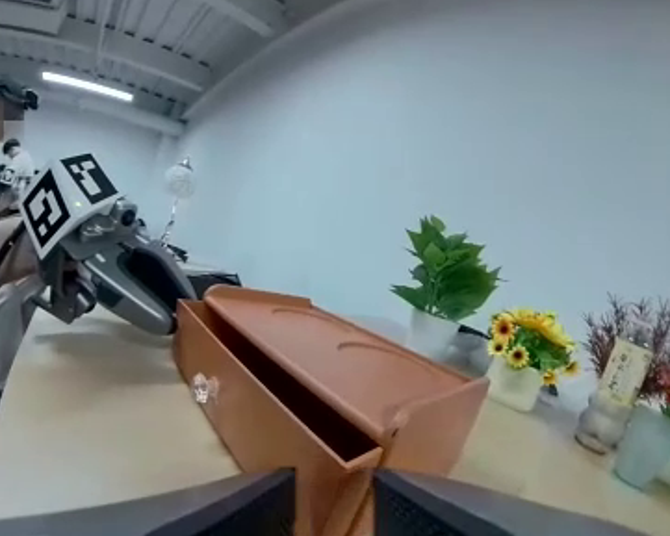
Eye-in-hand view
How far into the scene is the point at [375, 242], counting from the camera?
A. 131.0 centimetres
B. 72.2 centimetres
A
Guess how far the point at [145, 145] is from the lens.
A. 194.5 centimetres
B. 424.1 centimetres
B
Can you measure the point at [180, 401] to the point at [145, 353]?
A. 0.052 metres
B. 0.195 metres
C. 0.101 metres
C
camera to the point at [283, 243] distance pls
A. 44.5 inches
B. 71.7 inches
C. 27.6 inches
B
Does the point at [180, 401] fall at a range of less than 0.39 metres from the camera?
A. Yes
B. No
A
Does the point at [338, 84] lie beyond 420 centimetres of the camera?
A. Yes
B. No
B
